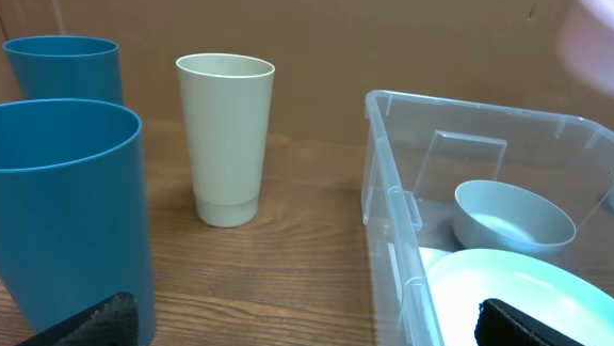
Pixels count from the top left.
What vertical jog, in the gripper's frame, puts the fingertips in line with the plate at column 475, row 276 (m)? For the arm to point straight at the plate at column 475, row 276, its up/down shift in the gripper frame is 0.141 m down.
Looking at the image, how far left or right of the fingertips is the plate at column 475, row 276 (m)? Should be 0.154 m to the right.
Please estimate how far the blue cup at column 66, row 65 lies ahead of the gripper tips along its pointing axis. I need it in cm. Around 23.5 cm to go.
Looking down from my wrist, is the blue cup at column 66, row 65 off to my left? Yes.
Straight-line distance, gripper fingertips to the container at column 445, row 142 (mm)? About 384 mm from the container at column 445, row 142.
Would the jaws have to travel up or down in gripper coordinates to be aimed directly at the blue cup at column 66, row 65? For pointing at the blue cup at column 66, row 65, the required vertical shift in the gripper's frame is up.
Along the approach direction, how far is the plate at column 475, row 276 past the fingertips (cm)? 18.0 cm forward.
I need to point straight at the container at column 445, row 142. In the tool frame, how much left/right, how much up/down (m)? You'd move 0.167 m to the right and 0.066 m down.
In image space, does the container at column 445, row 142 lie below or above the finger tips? In the photo, the container at column 445, row 142 is above the finger tips.
